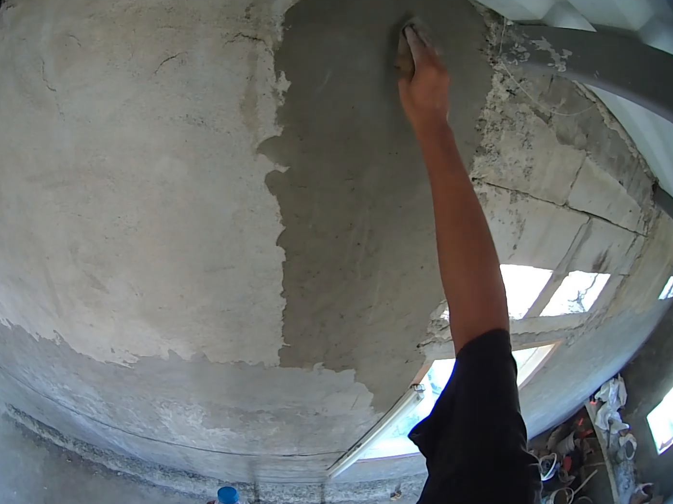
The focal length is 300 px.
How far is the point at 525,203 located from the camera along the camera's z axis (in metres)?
0.58

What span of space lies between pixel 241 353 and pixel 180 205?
46.3 centimetres

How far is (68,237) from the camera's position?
469 millimetres

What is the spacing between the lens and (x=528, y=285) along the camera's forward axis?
1.04 m

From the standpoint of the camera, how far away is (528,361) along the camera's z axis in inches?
45.66

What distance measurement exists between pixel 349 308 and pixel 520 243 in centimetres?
46.7

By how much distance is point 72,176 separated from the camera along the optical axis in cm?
39.6

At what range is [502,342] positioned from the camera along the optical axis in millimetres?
260

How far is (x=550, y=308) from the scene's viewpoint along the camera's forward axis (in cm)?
89.8

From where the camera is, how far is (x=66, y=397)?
916 mm

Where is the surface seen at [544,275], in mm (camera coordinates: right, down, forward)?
(900, 98, 1047)

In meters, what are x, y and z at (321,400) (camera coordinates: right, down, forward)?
(-0.041, 0.526, 0.957)

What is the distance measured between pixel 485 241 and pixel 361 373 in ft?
2.24

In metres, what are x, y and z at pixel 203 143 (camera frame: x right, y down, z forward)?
(-0.211, -0.177, 0.423)

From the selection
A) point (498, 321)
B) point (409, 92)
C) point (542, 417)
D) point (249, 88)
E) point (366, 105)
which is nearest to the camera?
point (498, 321)

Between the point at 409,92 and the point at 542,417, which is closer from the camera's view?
the point at 409,92

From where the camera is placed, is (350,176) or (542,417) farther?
(542,417)

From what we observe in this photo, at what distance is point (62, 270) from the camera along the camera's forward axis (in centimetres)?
51.5

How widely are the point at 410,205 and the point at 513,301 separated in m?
0.69

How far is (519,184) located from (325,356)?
66.0 centimetres

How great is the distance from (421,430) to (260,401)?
80.5 cm

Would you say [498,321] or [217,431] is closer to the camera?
[498,321]

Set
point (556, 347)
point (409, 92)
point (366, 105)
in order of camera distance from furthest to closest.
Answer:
point (556, 347) > point (366, 105) > point (409, 92)
